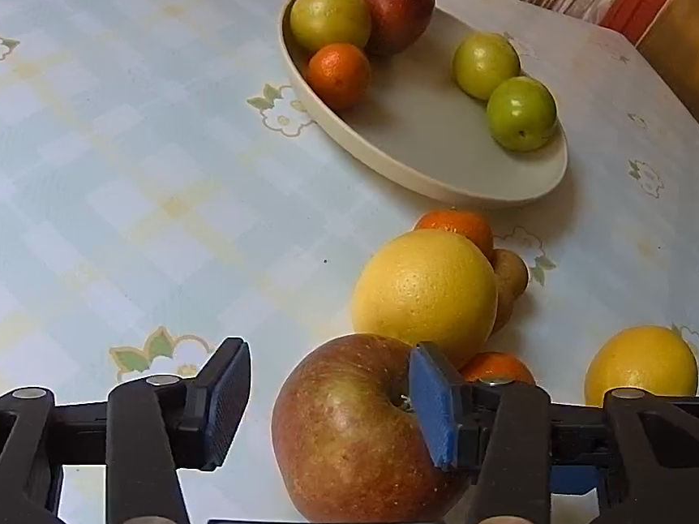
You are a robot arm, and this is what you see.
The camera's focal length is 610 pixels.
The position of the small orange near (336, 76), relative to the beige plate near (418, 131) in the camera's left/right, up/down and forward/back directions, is 48 mm to the left, 24 mm up and 39 mm back.
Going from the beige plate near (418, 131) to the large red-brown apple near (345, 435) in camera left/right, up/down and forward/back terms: 48 mm to the left, 107 mm down and 191 mm back.
